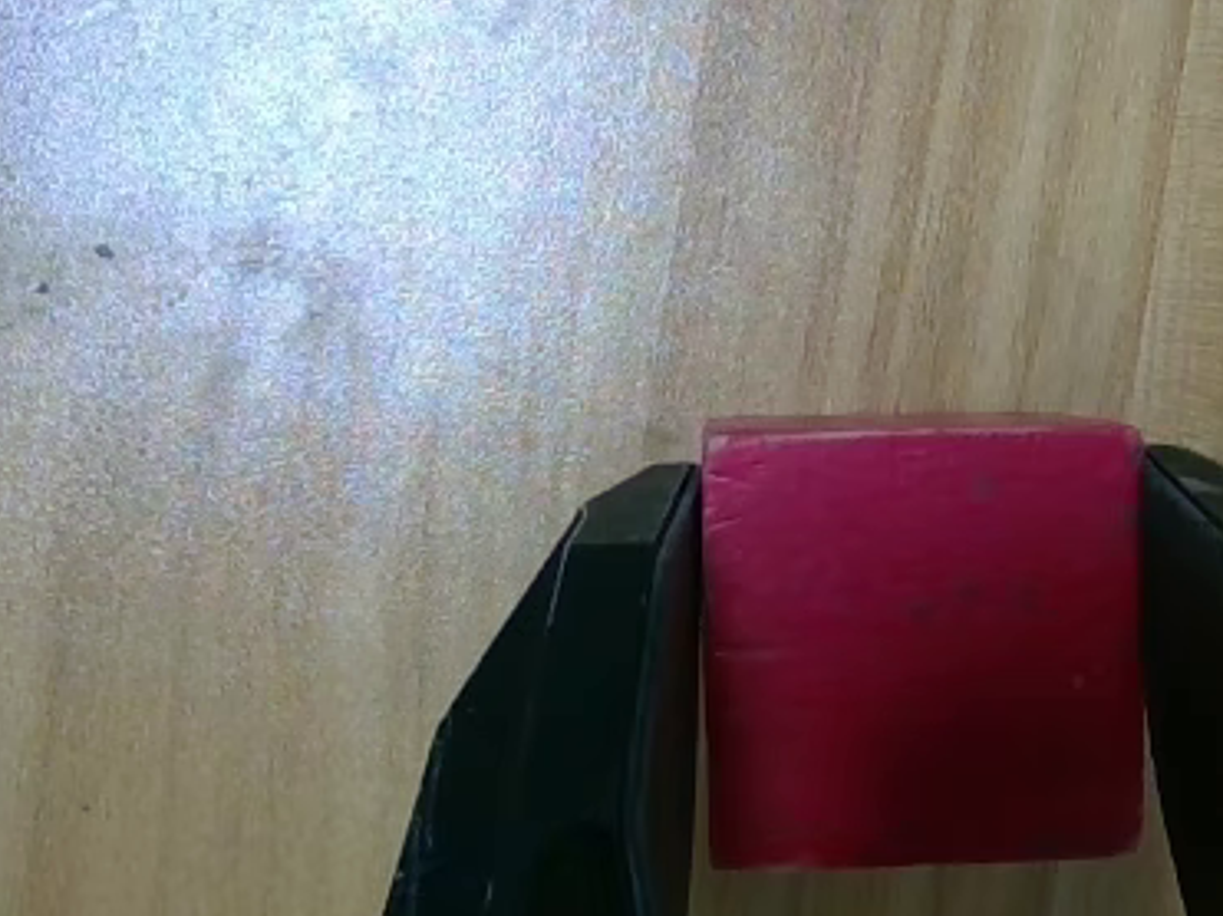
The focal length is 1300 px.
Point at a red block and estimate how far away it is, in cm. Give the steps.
Location: (921, 640)
Opposite edges: (921, 427), (927, 866)
Size in the image = √((927 − 921)² + (866 − 427)²) = 439 px
True size ≈ 3.9 cm
Distance from the camera = focal length × true size ÷ size in the image = 1300 × 3.9 ÷ 439 = 11.5 cm
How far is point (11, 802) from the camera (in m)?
0.135
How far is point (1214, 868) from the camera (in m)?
0.096
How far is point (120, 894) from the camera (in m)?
0.136
